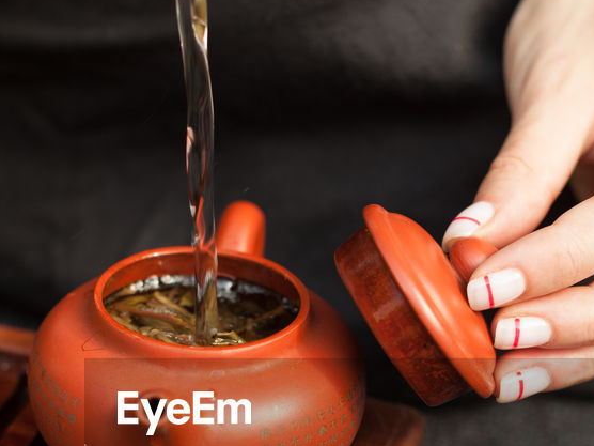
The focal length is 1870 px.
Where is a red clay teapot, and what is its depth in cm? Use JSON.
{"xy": [198, 395], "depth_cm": 45.6}
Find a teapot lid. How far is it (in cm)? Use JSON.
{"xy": [418, 307], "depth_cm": 45.9}
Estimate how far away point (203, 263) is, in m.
0.494
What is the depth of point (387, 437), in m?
0.525
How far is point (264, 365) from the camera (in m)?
0.464
